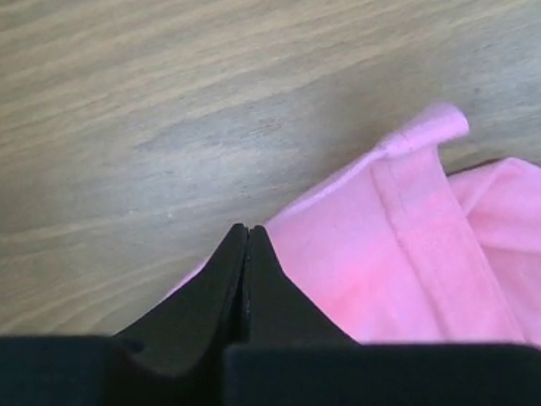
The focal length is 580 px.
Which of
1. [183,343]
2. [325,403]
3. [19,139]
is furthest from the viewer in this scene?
[19,139]

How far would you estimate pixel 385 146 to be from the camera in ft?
0.76

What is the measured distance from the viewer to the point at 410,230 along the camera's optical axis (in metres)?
0.23

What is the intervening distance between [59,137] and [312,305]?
7.86 inches

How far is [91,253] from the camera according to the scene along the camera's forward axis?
264mm

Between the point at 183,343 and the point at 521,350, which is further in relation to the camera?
the point at 183,343

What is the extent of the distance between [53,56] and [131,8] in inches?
1.67

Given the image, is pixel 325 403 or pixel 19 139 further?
pixel 19 139

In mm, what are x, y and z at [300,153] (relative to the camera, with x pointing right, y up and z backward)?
(13, 21, -244)

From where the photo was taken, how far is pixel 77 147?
25.9 cm

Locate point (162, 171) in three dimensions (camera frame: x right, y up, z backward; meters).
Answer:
(-0.048, 0.014, -0.254)

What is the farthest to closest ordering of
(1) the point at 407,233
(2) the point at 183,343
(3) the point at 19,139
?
(3) the point at 19,139
(1) the point at 407,233
(2) the point at 183,343

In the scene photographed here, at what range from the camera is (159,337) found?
79 millimetres

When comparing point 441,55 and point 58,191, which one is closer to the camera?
point 441,55

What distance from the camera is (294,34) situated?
23.8 centimetres

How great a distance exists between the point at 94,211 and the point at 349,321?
122 millimetres

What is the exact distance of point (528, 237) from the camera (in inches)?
8.99

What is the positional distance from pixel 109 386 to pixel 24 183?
24.8 centimetres

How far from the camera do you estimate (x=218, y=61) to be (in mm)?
244

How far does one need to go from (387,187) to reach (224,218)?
0.07 metres

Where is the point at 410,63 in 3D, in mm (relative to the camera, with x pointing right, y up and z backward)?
(58, 57, -232)

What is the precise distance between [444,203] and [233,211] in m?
0.09

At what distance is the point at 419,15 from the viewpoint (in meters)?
0.23
